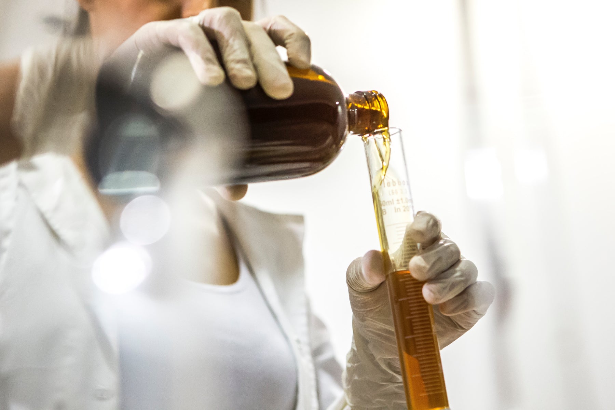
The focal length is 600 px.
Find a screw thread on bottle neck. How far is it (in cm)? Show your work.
Pixel: (366, 112)
Opposite edges: (366, 133), (368, 91)
Span in pixels = √((368 − 366)² + (133 − 91)²) = 42 px
Actual span ≈ 2.8 cm
Distance = focal length × actual span / span in pixels = 600 × 2.8 / 42 = 40.0 cm
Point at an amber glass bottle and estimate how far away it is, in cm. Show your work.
Pixel: (266, 119)
Opposite edges: (92, 136), (387, 119)
Span in pixels = √((387 − 92)² + (136 − 119)²) = 295 px
Actual span ≈ 18.7 cm
Distance = focal length × actual span / span in pixels = 600 × 18.7 / 295 = 38.0 cm
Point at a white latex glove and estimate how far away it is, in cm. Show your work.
Pixel: (233, 45)
Opposite edges: (124, 42), (309, 56)
Span in pixels = √((309 − 124)² + (56 − 42)²) = 186 px
Actual span ≈ 11.1 cm
Distance = focal length × actual span / span in pixels = 600 × 11.1 / 186 = 35.8 cm
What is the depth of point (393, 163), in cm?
39.0
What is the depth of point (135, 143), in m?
0.36
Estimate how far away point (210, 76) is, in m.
0.34
